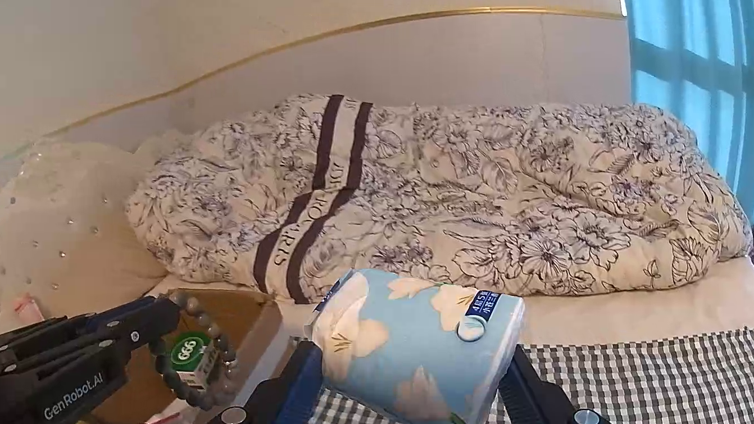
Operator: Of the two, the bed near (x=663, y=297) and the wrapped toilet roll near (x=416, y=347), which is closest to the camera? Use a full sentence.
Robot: Measured from the camera, the closer of the bed near (x=663, y=297) and the wrapped toilet roll near (x=416, y=347) is the wrapped toilet roll.
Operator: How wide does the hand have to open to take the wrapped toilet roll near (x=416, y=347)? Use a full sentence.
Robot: Edge to edge, the wrapped toilet roll near (x=416, y=347) spans 4.8 centimeters.
